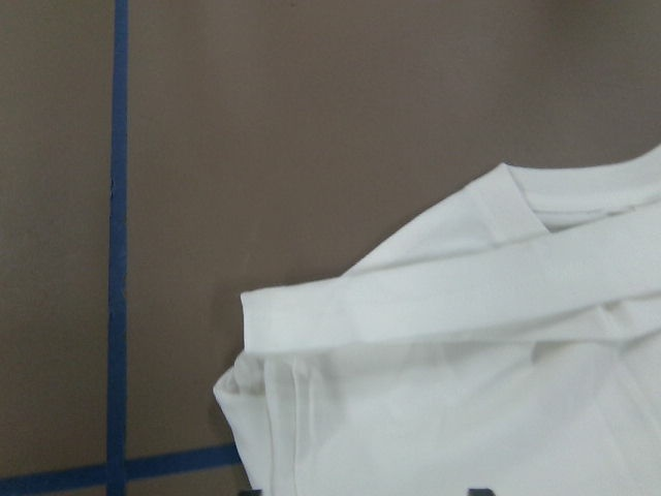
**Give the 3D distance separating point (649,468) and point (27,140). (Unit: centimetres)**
Approximately 38.8 centimetres.

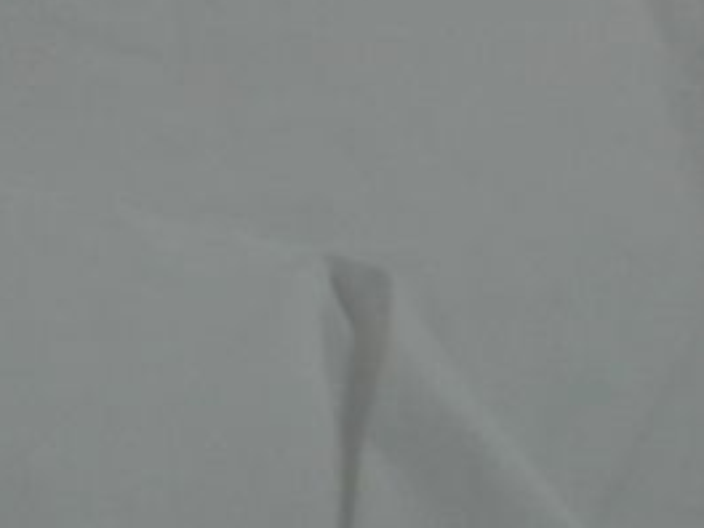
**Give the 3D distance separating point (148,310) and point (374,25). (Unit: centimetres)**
Approximately 10.1 centimetres.

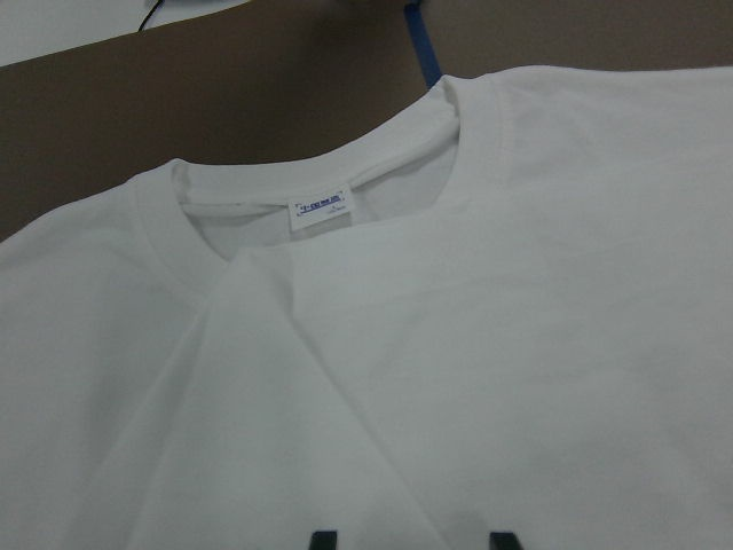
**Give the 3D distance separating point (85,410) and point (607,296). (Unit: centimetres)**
Approximately 20.8 centimetres.

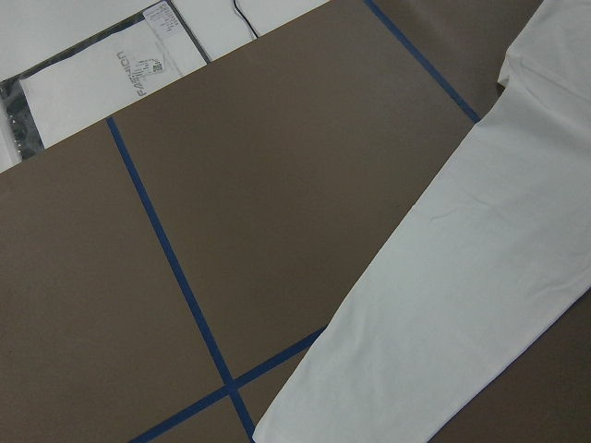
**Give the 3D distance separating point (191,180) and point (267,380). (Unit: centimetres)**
Approximately 25.8 centimetres.

